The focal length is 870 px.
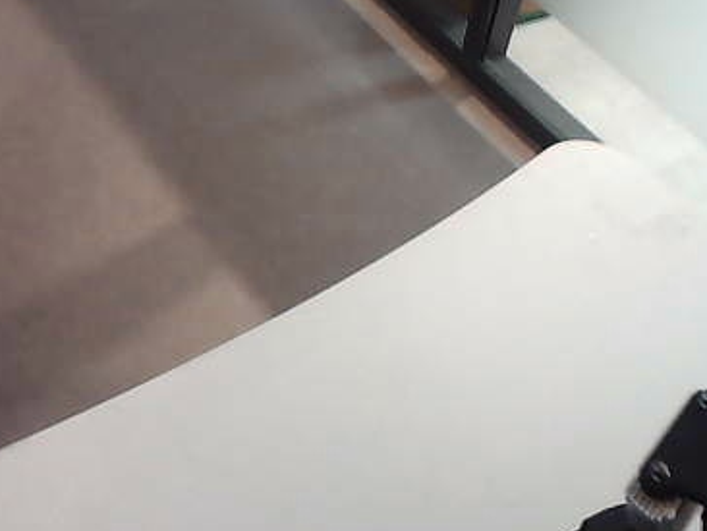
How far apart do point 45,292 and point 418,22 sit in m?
1.108

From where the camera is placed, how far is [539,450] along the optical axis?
1.548 feet

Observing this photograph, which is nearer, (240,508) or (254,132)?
(240,508)

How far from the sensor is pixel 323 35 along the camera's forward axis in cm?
211.8

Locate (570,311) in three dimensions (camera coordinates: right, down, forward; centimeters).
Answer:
(13.7, 2.9, 54.2)

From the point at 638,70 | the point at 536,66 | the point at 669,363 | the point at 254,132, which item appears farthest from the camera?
the point at 536,66

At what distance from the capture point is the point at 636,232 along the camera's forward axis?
598 mm

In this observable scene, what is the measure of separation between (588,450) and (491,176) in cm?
142.5

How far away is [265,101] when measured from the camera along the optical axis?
76.02 inches

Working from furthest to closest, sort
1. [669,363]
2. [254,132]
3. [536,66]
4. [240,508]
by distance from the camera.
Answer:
[536,66], [254,132], [669,363], [240,508]

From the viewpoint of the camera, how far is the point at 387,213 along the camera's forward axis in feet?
5.726

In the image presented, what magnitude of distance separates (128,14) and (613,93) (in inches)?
43.87

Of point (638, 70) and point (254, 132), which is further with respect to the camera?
point (254, 132)

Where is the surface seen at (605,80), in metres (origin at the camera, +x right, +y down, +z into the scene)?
(0.599, -0.444, 2.049)

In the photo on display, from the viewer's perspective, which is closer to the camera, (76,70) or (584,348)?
(584,348)

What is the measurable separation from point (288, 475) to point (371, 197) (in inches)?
52.98

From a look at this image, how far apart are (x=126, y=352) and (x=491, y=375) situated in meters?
1.065

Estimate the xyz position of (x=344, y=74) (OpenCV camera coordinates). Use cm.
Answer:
(-1.8, -43.5, 203.1)

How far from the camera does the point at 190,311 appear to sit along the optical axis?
1536mm

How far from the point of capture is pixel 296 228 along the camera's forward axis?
1693mm

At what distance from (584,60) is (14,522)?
1923 millimetres

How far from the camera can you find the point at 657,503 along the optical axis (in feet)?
1.119

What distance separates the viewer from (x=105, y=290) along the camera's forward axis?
5.074ft
